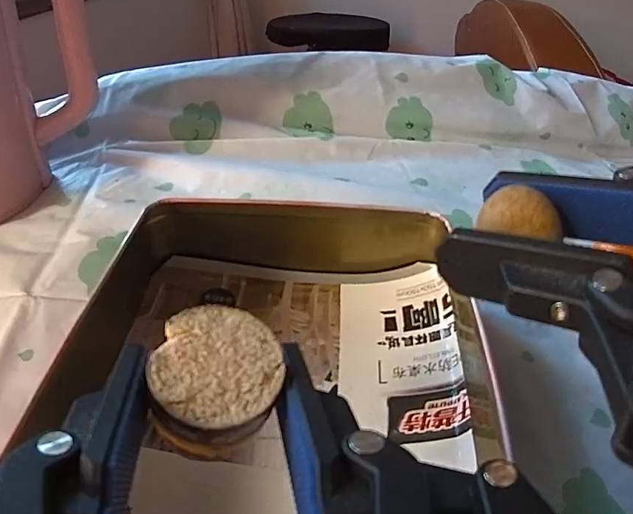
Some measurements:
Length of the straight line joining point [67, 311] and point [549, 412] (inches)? Approximately 9.5 inches.
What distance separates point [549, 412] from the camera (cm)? Approximately 17.8 centimeters.
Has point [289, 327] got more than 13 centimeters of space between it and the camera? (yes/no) Yes.
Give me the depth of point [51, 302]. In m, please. Approximately 0.212 meters.
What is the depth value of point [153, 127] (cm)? Approximately 35.5 centimeters.
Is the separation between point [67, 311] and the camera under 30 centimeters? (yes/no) Yes.
